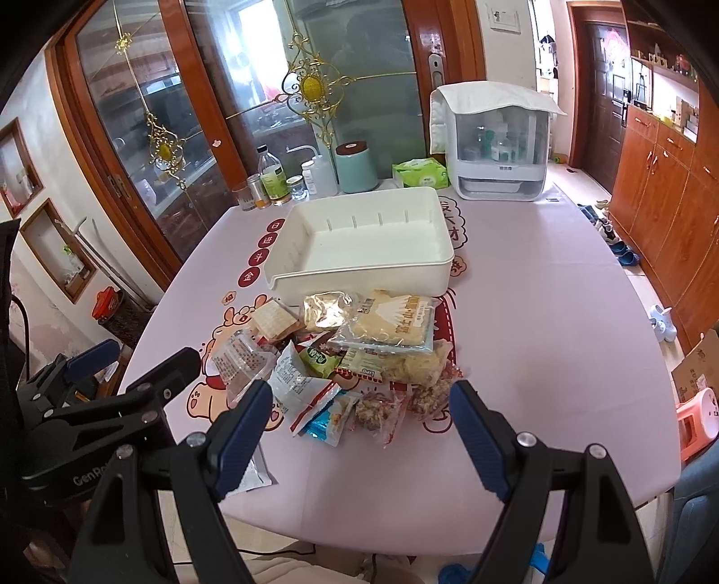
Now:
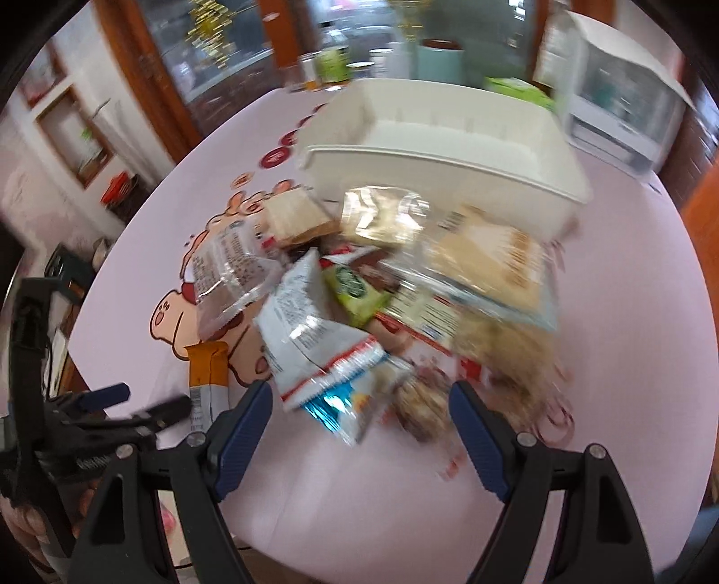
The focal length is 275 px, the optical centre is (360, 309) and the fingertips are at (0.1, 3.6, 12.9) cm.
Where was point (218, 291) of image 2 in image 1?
[238, 376]
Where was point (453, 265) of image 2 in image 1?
[367, 332]
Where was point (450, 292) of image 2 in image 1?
[368, 347]
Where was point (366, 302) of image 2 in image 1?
[327, 365]
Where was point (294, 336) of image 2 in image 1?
[290, 389]
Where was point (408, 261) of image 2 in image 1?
[343, 336]
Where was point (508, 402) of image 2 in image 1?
[421, 399]
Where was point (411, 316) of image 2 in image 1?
[354, 366]
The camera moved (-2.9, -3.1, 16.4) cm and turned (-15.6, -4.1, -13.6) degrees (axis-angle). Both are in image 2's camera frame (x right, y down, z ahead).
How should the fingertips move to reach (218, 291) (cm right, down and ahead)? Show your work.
Match in image 1: (238, 376)
Lens distortion: too large to triangulate
Depth: about 23.3 cm
Right of the camera: about -13.3 cm
Down from the camera: about -1.6 cm
From the fingertips = (right, down, depth) - fingertips = (-13.3, -1.6, 23.3) - (0.1, 3.6, 12.9) = (-13.4, -5.2, 10.4) cm
If I closed now, would that point be between the fingertips? no
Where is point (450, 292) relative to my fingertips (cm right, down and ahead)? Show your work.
Match in image 1: (368, 347)
Lens distortion: too large to triangulate
Depth: about 18.5 cm
Right of the camera: about 6.3 cm
Down from the camera: about -1.2 cm
From the fingertips = (right, down, depth) - fingertips = (6.3, -1.2, 18.5) - (0.1, 3.6, 12.9) = (6.2, -4.8, 5.6) cm
If I closed now, would that point be between the fingertips? no
